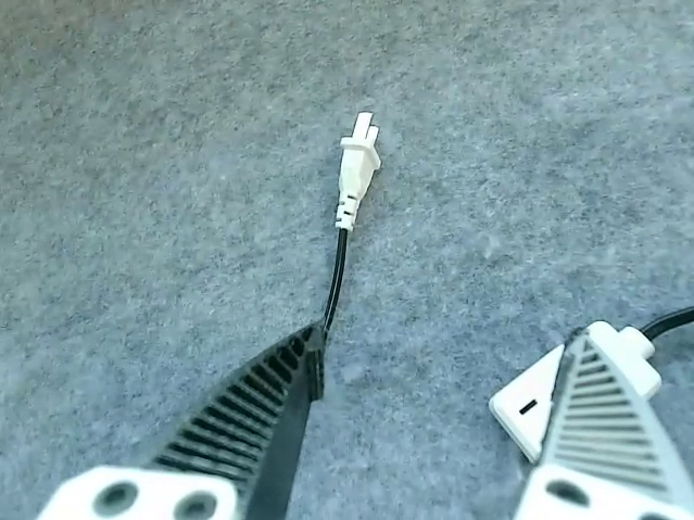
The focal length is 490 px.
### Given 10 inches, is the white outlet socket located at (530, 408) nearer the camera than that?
Yes

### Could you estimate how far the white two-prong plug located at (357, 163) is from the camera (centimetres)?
Maybe 21.7 centimetres.

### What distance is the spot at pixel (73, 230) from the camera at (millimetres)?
Somewhere near 254 millimetres.

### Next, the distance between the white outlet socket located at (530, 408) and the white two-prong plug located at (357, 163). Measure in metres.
Estimated: 0.120 metres.

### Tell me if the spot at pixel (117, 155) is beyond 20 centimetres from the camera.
Yes

